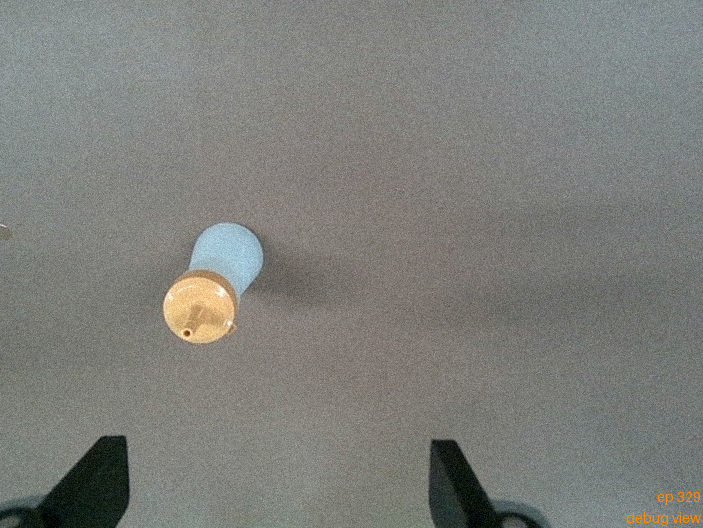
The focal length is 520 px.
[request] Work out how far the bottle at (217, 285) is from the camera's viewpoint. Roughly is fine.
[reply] 15 inches
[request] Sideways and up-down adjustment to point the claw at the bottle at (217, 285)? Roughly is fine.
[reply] Left: 2 inches, then up: 1 inch
